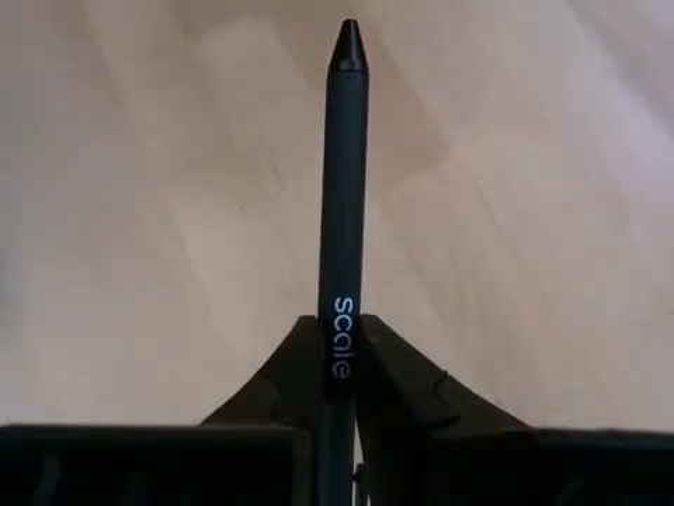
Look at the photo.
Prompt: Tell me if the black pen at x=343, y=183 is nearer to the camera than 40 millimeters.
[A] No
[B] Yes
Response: [A]

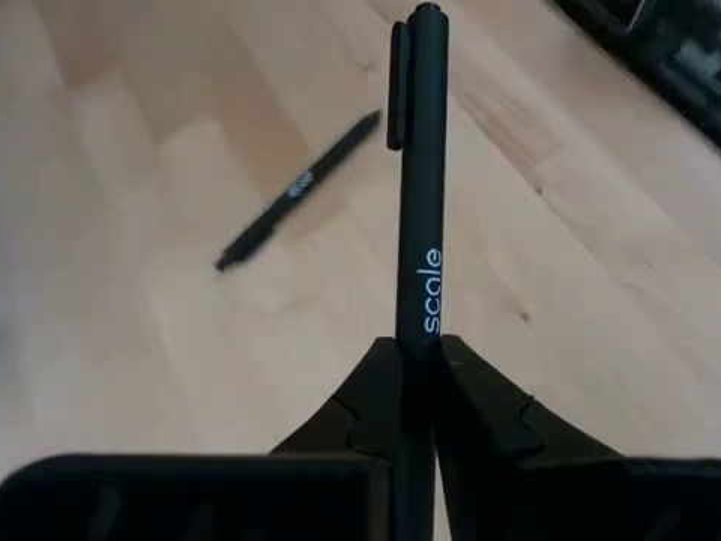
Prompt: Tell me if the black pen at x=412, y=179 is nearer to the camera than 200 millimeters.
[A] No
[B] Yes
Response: [B]

